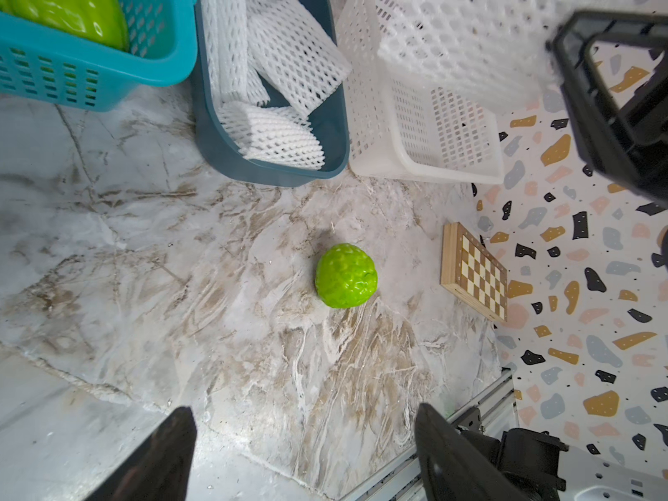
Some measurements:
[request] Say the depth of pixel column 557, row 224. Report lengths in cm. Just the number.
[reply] 66.7
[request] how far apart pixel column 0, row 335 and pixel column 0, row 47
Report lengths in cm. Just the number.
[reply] 15.7
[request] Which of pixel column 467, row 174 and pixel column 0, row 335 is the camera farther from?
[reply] pixel column 467, row 174
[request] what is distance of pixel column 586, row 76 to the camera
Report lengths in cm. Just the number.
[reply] 15.2
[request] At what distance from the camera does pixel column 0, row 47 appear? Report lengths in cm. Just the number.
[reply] 12.9
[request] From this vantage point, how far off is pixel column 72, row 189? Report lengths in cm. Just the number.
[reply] 19.6
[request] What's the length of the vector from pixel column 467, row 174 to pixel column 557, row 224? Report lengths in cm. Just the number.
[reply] 37.6
